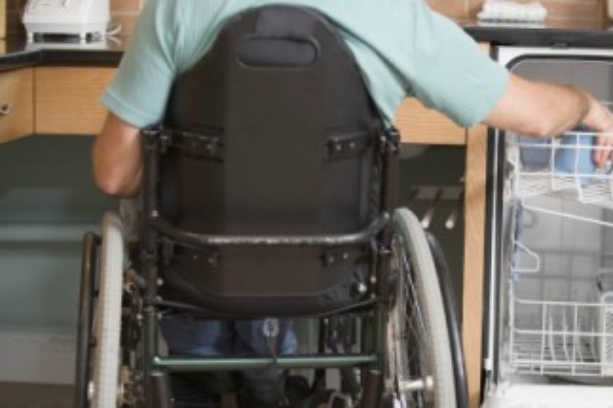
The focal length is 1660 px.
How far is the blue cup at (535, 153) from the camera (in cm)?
312.5
